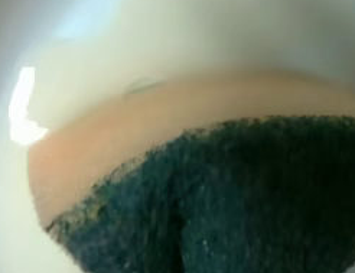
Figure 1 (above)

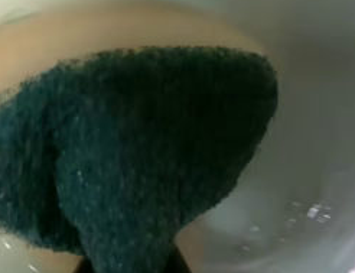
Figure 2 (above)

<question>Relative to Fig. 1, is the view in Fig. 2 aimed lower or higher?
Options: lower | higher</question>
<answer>lower</answer>
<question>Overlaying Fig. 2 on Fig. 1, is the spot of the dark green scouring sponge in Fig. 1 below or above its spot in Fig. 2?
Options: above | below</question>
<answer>below</answer>
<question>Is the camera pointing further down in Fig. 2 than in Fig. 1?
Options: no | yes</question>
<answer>yes</answer>
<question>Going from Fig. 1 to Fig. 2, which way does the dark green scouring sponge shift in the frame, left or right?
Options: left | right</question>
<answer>left</answer>
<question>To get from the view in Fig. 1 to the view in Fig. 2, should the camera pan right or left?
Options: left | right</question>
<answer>right</answer>
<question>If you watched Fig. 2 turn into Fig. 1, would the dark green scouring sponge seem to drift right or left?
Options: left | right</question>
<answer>right</answer>
